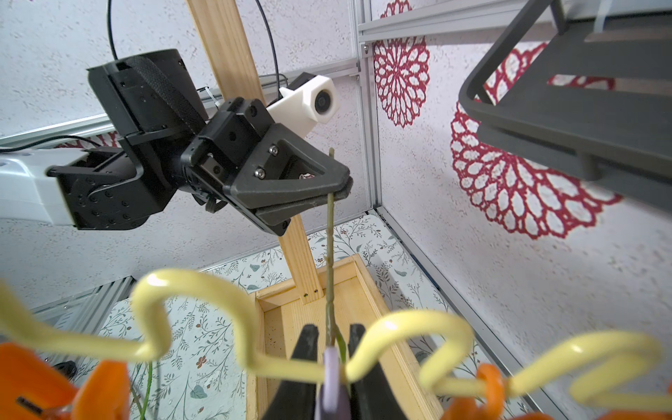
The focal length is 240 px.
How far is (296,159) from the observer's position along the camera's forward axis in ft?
0.640

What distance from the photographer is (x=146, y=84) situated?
7.33 inches

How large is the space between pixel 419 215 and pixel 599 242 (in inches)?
12.49

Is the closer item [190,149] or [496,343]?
[190,149]

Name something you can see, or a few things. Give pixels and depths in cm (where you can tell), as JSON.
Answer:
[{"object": "lilac clip", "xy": [331, 378], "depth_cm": 6.7}, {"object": "clothes hanger", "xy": [160, 280]}]

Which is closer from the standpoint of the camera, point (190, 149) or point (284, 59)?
point (190, 149)

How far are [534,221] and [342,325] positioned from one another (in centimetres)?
33.1

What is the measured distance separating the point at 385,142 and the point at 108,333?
0.757 meters

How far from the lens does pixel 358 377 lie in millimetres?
67

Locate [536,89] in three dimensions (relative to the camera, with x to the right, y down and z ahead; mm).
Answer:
(155, -82, 178)

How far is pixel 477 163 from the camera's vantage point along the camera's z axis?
344 millimetres

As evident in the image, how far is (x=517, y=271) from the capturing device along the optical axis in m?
0.332

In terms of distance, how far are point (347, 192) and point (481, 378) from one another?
113 millimetres

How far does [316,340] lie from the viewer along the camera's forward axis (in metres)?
0.083

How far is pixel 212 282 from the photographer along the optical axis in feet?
0.175

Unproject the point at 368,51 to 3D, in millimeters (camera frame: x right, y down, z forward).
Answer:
(80, -325, 533)

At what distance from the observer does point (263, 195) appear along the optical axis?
0.167m

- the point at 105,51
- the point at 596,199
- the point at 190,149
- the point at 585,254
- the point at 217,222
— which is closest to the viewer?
the point at 190,149
